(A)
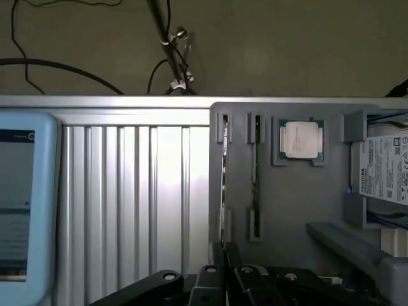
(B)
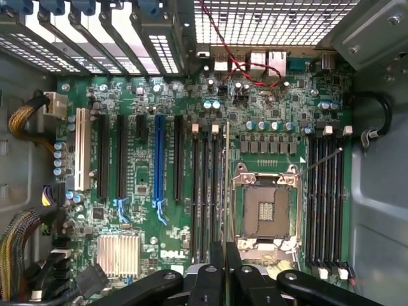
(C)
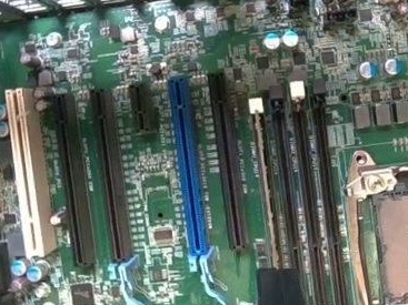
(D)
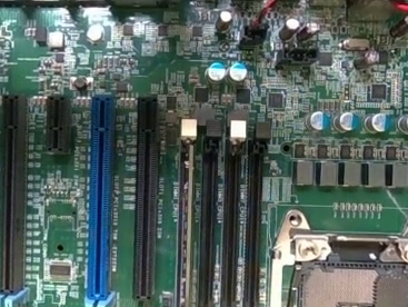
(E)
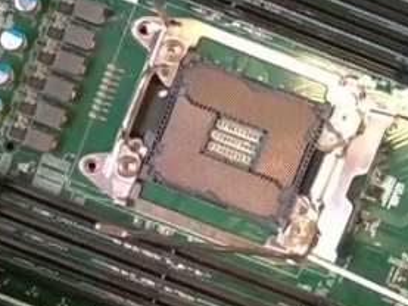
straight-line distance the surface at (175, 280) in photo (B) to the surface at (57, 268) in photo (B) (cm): 24.4
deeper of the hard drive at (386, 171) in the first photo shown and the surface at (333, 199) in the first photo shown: surface at (333, 199) in the first photo shown
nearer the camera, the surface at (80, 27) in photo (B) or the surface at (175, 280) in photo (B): surface at (175, 280) in photo (B)
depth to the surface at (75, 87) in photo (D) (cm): 19.8
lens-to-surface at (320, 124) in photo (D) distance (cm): 19.8
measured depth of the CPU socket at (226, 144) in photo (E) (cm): 22.8
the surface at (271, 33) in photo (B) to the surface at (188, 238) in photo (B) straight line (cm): 21.6
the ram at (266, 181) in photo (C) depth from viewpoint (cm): 22.5
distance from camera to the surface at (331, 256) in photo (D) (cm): 20.4
